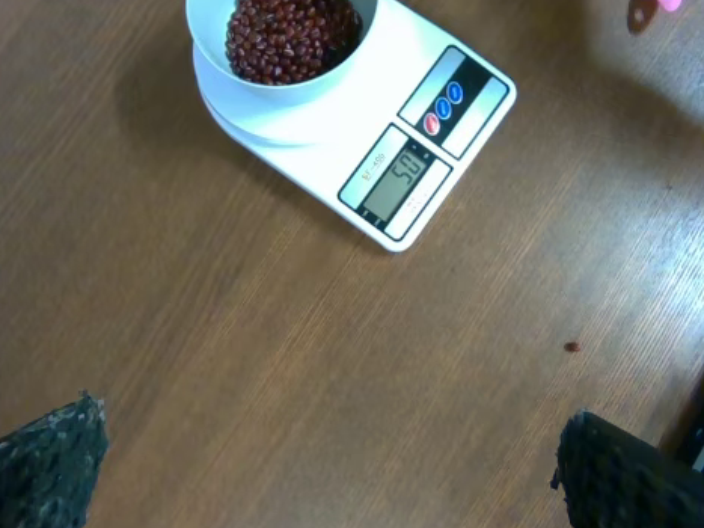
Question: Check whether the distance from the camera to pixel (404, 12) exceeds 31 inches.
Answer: no

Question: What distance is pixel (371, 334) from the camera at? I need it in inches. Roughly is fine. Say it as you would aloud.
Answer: fourteen inches

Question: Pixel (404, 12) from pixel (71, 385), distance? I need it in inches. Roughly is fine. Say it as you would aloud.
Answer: fourteen inches

